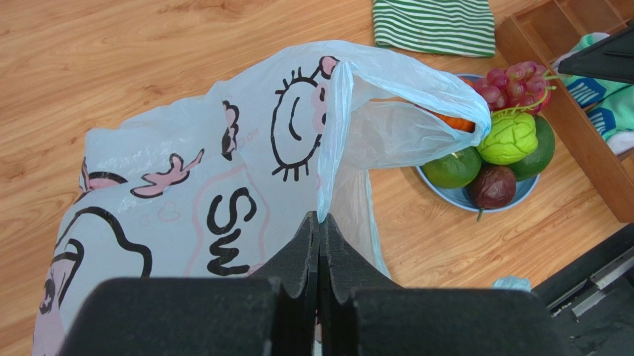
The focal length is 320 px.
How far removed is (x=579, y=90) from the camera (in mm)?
447

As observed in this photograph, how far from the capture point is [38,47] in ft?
1.35

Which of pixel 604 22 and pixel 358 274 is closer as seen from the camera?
pixel 358 274

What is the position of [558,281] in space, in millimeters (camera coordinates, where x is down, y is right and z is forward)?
(141, 333, 446)

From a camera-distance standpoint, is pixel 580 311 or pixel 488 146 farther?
pixel 580 311

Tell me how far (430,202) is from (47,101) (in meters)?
0.51

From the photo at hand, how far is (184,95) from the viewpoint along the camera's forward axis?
1.388ft

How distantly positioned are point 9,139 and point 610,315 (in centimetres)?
80.1

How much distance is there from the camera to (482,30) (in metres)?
0.49

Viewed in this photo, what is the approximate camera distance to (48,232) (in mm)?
365

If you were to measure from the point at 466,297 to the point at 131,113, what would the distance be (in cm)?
46.6

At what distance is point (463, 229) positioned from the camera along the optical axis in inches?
17.12

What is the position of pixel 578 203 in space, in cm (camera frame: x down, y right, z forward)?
(3.4, 37.8, 46.8)

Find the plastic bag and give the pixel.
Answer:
[223,185]

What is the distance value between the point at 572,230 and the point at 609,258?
0.07m

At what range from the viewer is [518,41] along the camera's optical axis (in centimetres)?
47.3

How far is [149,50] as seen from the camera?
43.0cm

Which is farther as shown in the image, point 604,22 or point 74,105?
point 604,22
